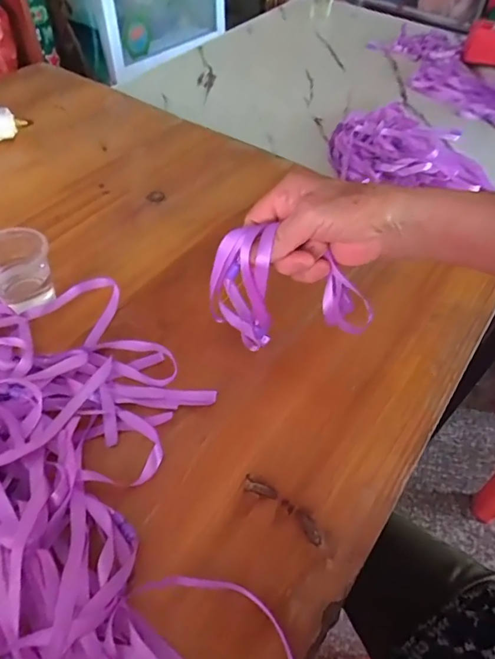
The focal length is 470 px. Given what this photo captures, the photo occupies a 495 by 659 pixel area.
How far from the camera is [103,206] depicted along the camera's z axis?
21.93 inches

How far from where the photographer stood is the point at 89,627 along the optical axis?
0.272 m

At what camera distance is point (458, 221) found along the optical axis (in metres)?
0.331

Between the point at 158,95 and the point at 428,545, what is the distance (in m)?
0.813

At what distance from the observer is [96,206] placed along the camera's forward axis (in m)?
0.560

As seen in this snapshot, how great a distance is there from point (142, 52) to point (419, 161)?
5.063 feet

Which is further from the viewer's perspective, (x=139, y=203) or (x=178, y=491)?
(x=139, y=203)

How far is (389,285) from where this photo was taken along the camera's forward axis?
1.563 feet

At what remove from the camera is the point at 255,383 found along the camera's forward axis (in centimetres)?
41.7

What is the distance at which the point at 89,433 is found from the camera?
1.214ft

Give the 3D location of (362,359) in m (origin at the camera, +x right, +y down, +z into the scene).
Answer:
(0.108, 0.028, 0.438)

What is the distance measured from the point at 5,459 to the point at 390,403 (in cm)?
31.0

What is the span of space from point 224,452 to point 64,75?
0.713 metres

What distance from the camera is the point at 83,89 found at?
2.388ft

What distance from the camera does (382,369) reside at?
0.436 metres

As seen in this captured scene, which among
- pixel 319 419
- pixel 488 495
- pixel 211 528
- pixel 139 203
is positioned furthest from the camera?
pixel 488 495

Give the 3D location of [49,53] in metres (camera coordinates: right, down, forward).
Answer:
(-0.718, -1.002, 1.694)

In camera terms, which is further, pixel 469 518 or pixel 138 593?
pixel 469 518

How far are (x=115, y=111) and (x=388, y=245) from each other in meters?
0.524

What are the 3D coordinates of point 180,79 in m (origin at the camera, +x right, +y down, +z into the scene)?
(-0.123, -0.456, 0.851)

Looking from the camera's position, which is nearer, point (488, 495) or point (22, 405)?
point (22, 405)

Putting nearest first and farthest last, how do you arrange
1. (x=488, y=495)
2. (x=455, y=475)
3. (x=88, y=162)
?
(x=88, y=162)
(x=488, y=495)
(x=455, y=475)

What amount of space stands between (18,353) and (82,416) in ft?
0.290
